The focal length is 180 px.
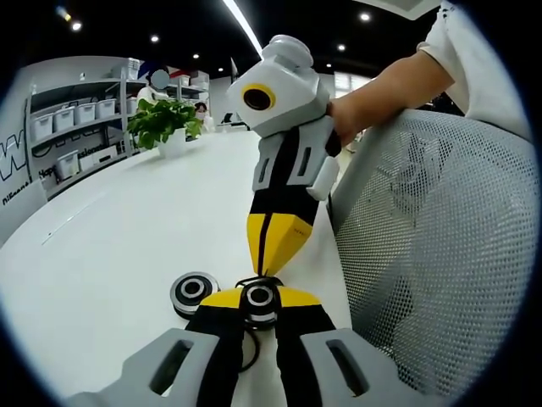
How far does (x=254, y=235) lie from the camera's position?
0.139 m

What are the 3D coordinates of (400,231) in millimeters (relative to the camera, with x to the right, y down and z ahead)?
(128, 24, 137)

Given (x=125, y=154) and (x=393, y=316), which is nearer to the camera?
(x=393, y=316)

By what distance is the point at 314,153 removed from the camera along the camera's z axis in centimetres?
12.7

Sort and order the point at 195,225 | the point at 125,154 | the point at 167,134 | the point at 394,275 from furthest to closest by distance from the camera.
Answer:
the point at 125,154 → the point at 167,134 → the point at 195,225 → the point at 394,275

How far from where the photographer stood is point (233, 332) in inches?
2.37

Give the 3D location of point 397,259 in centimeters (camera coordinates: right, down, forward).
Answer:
(11.8, 4.8, 12.6)

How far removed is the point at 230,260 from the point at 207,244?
4.2 cm

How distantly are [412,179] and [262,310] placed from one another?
185 mm

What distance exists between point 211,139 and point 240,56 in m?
4.477

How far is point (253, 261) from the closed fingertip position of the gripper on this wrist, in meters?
0.028

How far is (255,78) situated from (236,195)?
23.3cm

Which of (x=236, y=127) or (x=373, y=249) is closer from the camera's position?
(x=373, y=249)

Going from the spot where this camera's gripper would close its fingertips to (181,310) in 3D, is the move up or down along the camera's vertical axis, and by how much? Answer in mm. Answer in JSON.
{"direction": "down", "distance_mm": 20}

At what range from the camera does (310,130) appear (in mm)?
138

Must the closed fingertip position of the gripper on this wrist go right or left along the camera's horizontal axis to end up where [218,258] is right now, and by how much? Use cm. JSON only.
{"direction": "left", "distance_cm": 5.7}

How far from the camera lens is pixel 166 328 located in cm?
10.3

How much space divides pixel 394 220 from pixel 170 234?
0.272 m

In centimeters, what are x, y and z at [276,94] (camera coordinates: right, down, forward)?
(0.7, -8.6, 11.9)

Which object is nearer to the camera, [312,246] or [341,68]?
[312,246]

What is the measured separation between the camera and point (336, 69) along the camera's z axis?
4.263 metres

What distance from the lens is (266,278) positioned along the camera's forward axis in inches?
5.44

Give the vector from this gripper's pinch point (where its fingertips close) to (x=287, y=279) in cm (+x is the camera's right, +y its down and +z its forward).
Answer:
(1.5, 1.0, 4.2)

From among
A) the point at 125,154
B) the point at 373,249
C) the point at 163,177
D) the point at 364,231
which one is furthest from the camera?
the point at 125,154

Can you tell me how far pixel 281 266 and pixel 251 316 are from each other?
44 millimetres

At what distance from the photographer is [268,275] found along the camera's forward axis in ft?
0.410

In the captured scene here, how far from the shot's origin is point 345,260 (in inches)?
7.62
